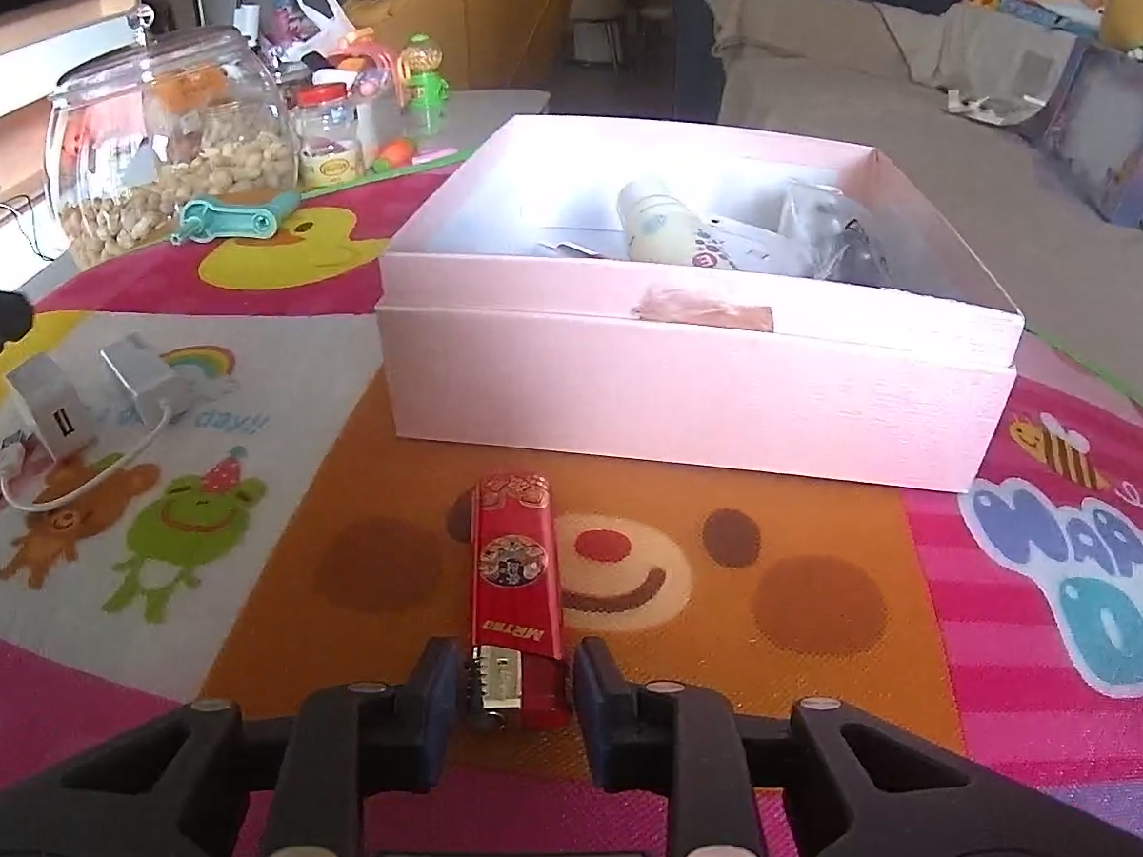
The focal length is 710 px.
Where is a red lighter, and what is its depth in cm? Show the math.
Location: (515, 583)
Opposite edges: (471, 601), (560, 601)
Apparent size = 560 - 471 = 89 px
True size ~ 2.2 cm
Distance from the camera = focal length * true size / apparent size = 710 * 2.2 / 89 = 17.6 cm
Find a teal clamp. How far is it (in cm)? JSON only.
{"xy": [204, 217], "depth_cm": 39.9}
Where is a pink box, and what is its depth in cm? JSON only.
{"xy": [511, 342], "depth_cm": 21.1}
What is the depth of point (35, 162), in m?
1.97
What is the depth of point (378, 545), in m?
0.21
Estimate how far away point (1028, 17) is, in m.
1.02
